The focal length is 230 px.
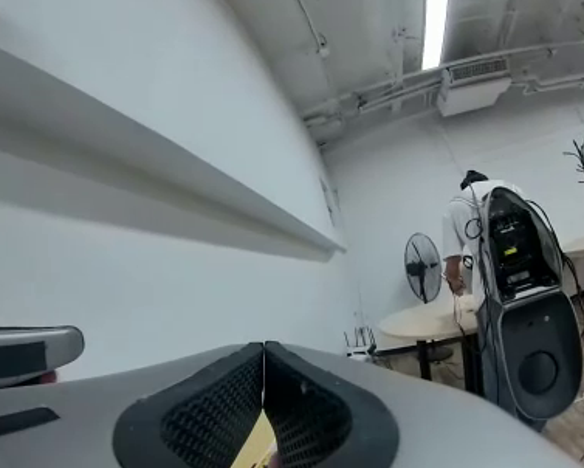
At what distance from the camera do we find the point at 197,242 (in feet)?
2.203

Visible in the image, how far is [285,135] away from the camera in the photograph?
1.491 meters

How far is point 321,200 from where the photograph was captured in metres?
2.087

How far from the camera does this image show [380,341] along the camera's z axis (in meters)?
2.796

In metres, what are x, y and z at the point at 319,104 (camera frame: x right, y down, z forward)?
(0.335, -1.424, 2.406)

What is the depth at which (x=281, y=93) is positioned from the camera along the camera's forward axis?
72.49 inches

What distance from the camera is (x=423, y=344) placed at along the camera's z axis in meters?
1.480

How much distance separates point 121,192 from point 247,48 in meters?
1.398

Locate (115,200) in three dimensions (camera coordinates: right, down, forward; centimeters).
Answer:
(-39.0, -7.5, 43.0)

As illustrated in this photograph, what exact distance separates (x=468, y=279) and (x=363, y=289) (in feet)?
4.145

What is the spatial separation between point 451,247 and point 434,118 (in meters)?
2.669

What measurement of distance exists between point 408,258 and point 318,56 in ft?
7.336

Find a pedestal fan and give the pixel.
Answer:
(422, 264)

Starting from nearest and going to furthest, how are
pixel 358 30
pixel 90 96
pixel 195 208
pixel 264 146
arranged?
pixel 90 96 < pixel 195 208 < pixel 264 146 < pixel 358 30

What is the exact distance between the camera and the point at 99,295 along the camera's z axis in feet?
1.163

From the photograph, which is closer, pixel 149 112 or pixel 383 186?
pixel 149 112

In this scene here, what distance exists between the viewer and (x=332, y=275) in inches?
94.75

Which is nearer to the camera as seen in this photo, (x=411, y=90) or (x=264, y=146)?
(x=264, y=146)
